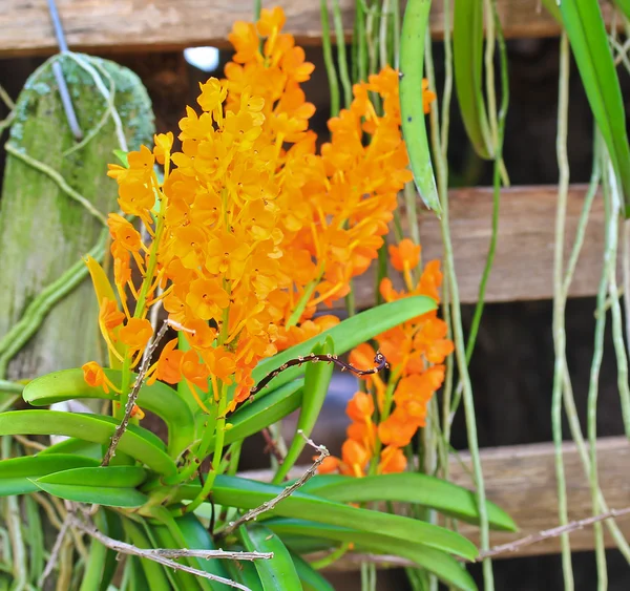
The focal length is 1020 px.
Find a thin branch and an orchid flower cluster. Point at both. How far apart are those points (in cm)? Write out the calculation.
Thin branch: pixel (133, 395), depth ≈ 38.0 cm
Orchid flower cluster: pixel (248, 219), depth ≈ 36.8 cm
Gap in the image plane ≈ 7.8 cm
Depth gap = 38.0 - 36.8 = 1.2 cm
Distance = √(gap in the image plane² + depth gap²) = √(7.8² + 1.2²) = 7.9 cm
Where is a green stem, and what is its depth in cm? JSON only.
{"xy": [214, 458], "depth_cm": 39.6}
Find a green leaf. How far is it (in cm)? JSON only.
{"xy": [333, 513], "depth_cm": 43.1}
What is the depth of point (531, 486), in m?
0.604
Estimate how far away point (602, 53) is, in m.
0.477
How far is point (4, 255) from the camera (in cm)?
52.0
